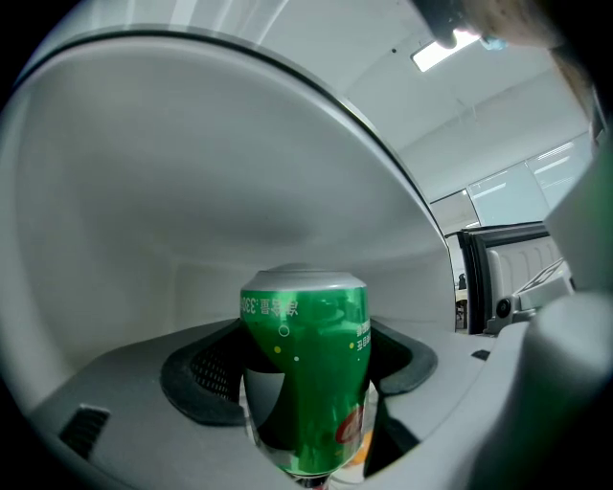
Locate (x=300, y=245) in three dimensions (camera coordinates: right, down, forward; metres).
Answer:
(-0.005, -0.001, 0.123)

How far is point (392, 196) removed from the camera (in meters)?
0.062

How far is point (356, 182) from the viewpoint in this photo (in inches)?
2.10

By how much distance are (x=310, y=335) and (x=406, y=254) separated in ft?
0.600

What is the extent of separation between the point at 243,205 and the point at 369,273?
0.953 ft

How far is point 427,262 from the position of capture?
20.5 centimetres

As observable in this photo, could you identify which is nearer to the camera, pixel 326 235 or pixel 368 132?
pixel 368 132

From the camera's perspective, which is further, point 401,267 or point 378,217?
point 401,267

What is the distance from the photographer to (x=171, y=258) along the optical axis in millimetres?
135

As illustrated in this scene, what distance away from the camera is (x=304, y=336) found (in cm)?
6.3

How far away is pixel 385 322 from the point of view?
0.816ft

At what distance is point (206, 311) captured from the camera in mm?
158

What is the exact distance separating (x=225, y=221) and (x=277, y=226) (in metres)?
0.030

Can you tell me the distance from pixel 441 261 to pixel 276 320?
26.9 cm

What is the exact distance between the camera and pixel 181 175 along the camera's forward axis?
0.037 m

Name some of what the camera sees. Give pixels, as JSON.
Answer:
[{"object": "green drink can", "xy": [308, 368]}]

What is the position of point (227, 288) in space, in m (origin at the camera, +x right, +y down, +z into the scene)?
(-0.108, 0.058, 0.180)

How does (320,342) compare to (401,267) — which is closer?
(320,342)
